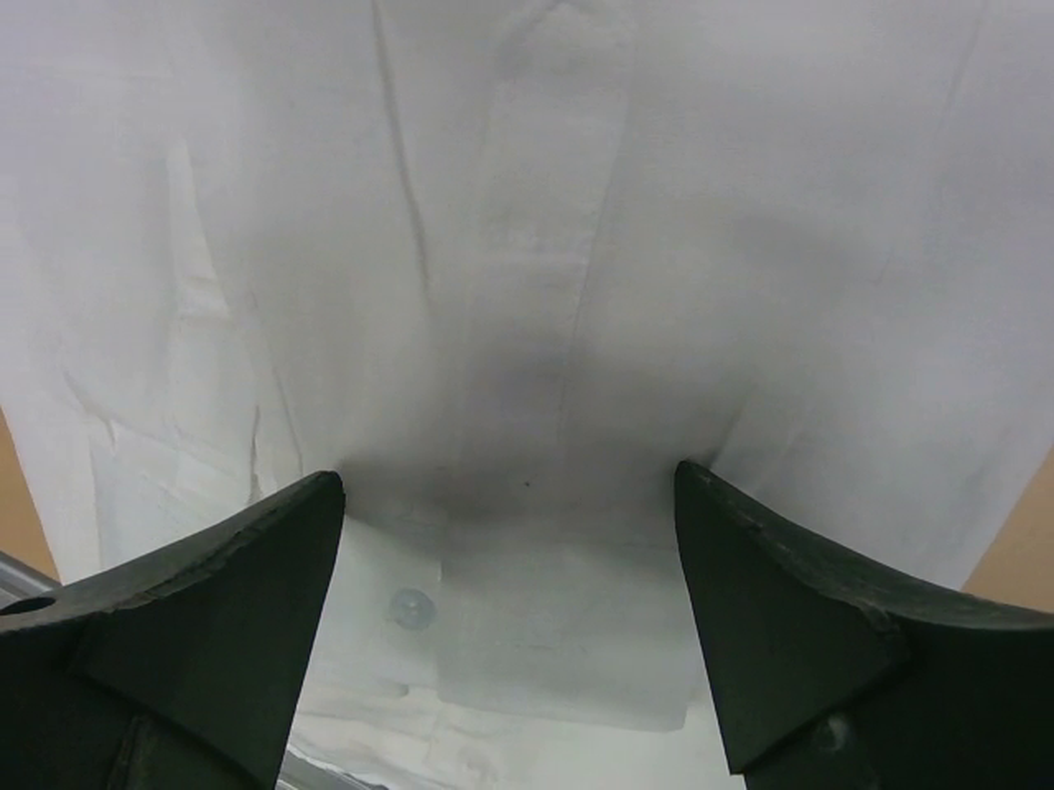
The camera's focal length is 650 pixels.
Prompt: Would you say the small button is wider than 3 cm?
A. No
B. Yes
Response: A. No

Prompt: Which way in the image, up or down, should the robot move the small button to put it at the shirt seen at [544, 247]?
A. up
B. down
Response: A. up

